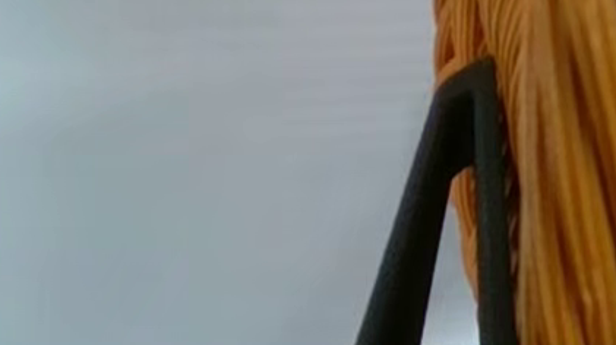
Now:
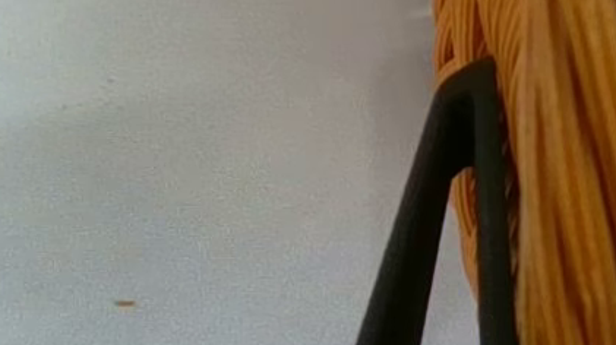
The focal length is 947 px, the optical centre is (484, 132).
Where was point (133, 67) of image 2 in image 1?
[243, 3]
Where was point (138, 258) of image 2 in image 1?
[227, 140]
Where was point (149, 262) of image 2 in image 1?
[234, 145]
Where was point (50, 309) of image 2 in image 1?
[166, 170]
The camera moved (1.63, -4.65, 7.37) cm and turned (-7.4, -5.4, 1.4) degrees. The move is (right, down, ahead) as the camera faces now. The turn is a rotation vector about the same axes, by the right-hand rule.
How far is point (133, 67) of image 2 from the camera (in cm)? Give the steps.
Same point in image 1: (243, 3)
Lens distortion: small
Without the rotation = (243, 3) rotated by (7.4, 5.4, -1.4) degrees = (327, -116)
Shift in x = 327 - 133 = 194 px
Pixels from centre = 327 - 484 = -157 px
Depth = (focal length * move right - pixels from centre * move ahead) / shift = (947 * 1.63 - (-157) * 7.37) / 194 = (1543.61 - (-1157.09)) / 194 = 2700.7 / 194 = 13.9 cm
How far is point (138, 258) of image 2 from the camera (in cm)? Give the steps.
Same point in image 1: (227, 140)
Lens distortion: small
Without the rotation = (227, 140) rotated by (7.4, 5.4, -1.4) degrees = (318, 23)
Shift in y = 23 - 258 = -235 px
Pixels from centre = 23 - 132 = -109 px
Depth = (focal length * move down - pixels from centre * move ahead) / shift = (947 * (-4.65) - (-109) * 7.37) / (-235) = (-4403.55 - (-803.33)) / (-235) = -3600.22 / (-235) = 15.3 cm
